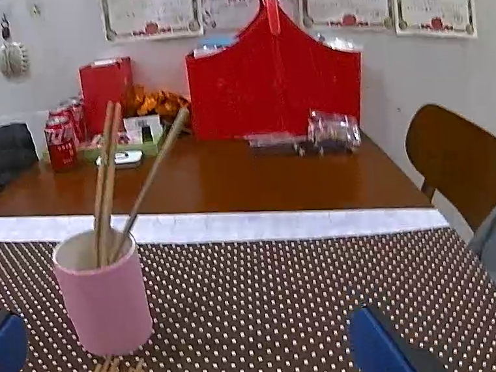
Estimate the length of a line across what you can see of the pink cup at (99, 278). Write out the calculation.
True span: about 12.9 cm
Opposite edges: (89, 231), (116, 355)
Apparent span = sqrt((116 - 89)^2 + (355 - 231)^2) = 127 px
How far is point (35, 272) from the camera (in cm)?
52.1
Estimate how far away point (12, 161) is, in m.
0.903
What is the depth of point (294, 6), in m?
0.974
